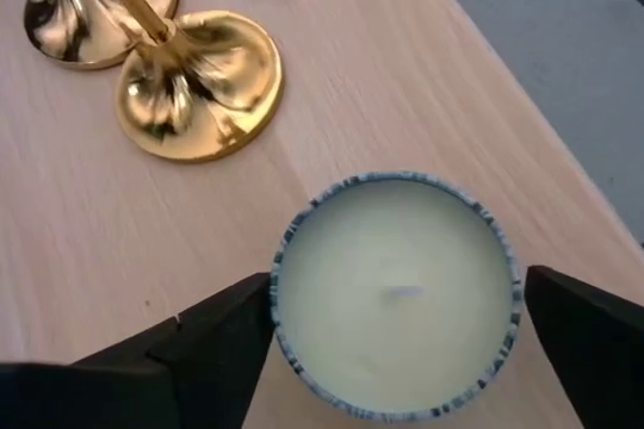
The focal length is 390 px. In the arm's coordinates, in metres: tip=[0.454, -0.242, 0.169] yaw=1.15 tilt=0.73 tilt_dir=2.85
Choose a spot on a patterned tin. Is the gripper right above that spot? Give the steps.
Patterned tin: at (391, 292)
Spot straight below the gripper: (401, 282)
Gap right in the image ≈ -0.002 m
Gap up in the image ≈ -0.005 m
Image right, in the arm's axes = (cos(yaw), sin(yaw)) = (cos(1.15), sin(1.15)) = (0.408, 0.913)
Image up, in the arm's axes = (-sin(yaw), cos(yaw)) = (-0.913, 0.408)
Move = gap right · image right + gap up · image up = -0.002 · (0.408, 0.913) + (-0.005) · (-0.913, 0.408) = (0.004, -0.004) m
Target = tip + move = (0.454, -0.242) + (0.004, -0.004) = (0.458, -0.246) m
Length of the move = √(0.004² + (-0.004)²) = 0.006 m
Lined up (within 0.02 m)? 0.006 < 0.02, so yes
